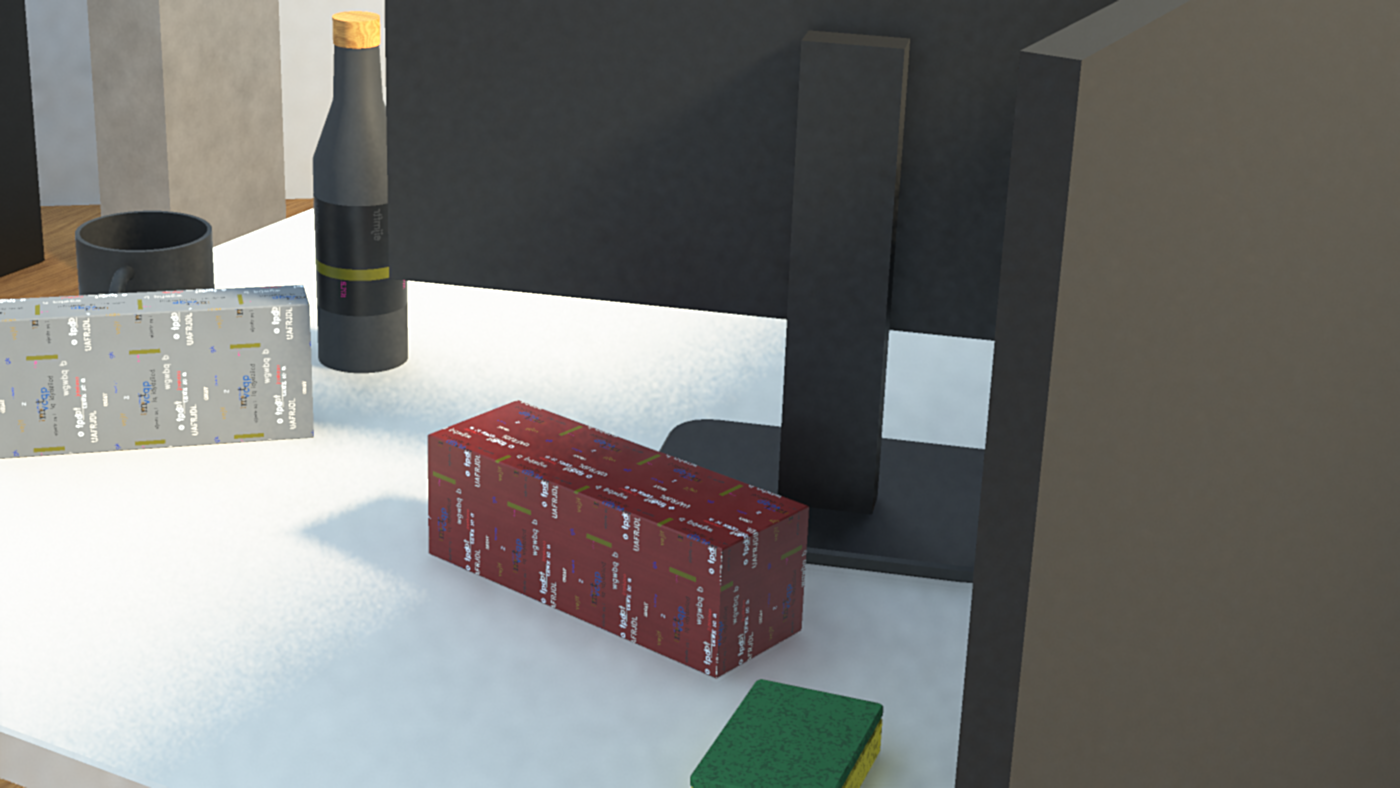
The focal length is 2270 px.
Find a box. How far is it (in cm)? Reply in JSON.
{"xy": [618, 535], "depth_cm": 115.0}
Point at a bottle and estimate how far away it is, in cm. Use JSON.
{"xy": [356, 213], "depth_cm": 145.5}
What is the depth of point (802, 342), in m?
1.27
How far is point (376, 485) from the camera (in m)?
1.33
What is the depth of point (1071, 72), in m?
0.69
